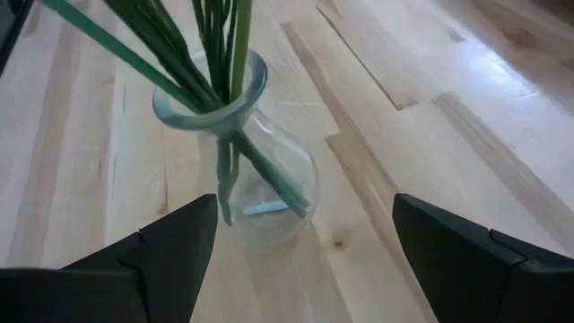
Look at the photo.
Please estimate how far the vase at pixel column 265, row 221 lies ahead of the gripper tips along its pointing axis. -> 6.3 cm
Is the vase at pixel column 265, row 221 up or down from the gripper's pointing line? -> Down
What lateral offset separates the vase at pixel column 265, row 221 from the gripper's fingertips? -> Left 2.3 cm
